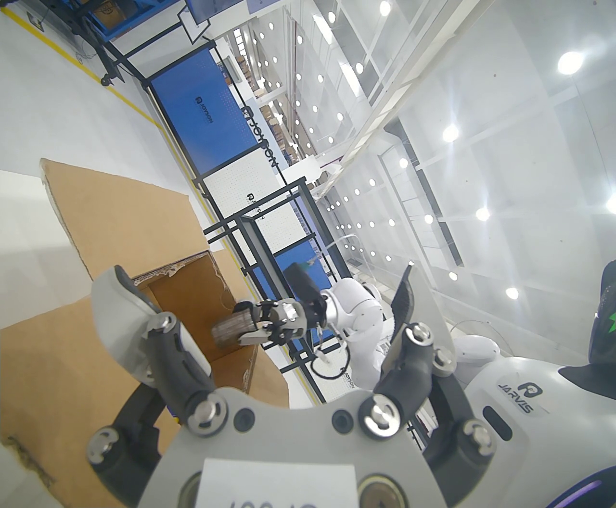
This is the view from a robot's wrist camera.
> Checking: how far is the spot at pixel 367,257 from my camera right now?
Somewhere near 693.8 cm.
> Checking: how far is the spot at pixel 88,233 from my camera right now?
Somewhere near 19.8 cm.
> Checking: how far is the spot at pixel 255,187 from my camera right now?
Somewhere near 309.6 cm.
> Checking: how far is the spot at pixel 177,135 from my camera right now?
Somewhere near 305.1 cm.
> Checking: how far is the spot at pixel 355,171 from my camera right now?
Somewhere near 646.1 cm.
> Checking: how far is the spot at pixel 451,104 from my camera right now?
Somewhere near 404.8 cm.
